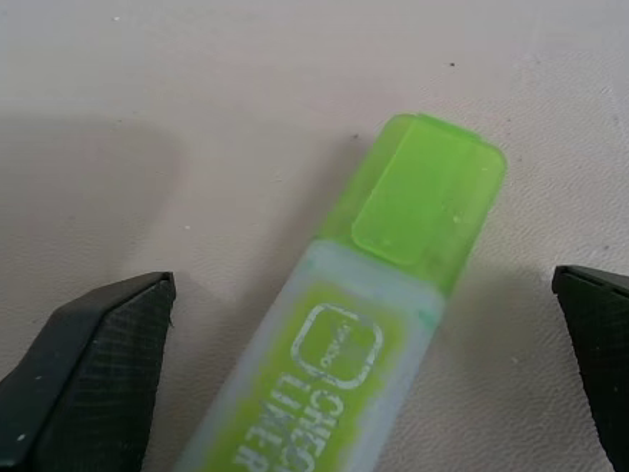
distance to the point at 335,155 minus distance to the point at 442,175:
2 centimetres
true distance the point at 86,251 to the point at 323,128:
5 centimetres
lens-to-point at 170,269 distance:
11 centimetres
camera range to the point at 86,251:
11 centimetres
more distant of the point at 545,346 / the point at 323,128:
the point at 323,128
